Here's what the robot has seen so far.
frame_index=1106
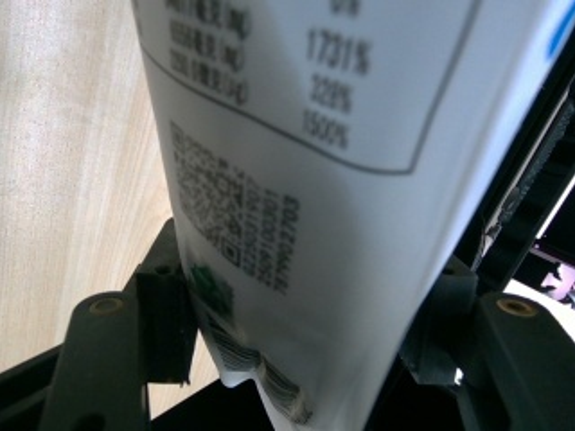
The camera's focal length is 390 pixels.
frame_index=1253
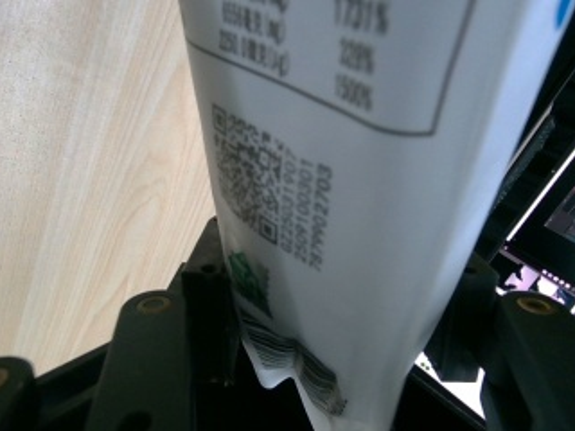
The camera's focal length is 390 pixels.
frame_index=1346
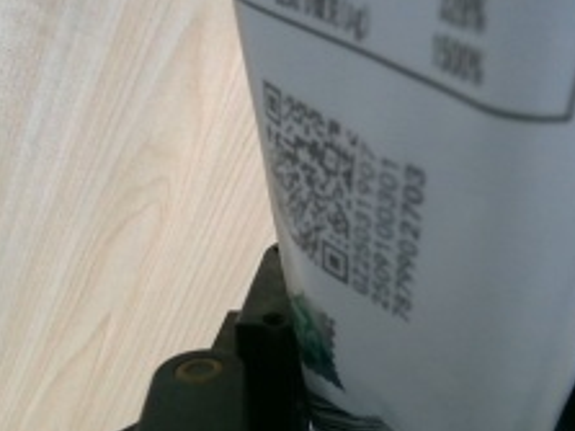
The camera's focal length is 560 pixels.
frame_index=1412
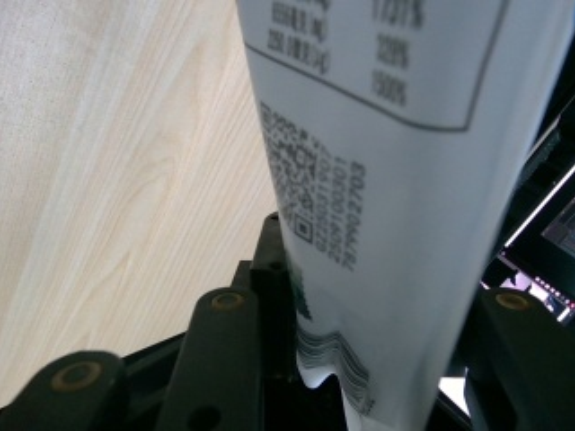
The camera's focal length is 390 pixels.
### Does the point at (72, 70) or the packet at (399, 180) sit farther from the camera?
point at (72, 70)

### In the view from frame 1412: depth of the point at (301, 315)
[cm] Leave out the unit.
8.5

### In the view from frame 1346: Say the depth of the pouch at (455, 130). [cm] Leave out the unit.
4.9

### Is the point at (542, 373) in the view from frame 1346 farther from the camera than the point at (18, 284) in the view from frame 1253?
no

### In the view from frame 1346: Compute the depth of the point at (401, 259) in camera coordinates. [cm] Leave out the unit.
6.1

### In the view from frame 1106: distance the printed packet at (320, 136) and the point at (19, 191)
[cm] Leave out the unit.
17.3

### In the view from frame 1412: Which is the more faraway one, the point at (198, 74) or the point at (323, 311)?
point at (198, 74)

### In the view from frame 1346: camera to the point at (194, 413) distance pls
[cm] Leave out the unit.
6.4

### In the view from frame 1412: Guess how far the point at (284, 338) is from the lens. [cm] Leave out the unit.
8.5

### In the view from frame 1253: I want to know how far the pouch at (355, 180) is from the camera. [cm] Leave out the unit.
5.2

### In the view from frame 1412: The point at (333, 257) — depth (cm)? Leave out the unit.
7.0

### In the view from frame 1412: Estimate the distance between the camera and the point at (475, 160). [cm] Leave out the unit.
4.7

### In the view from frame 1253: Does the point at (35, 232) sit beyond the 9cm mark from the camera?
yes

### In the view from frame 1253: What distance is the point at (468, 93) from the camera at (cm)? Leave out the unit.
4.2

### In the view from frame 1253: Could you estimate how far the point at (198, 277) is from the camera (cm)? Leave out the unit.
8.1

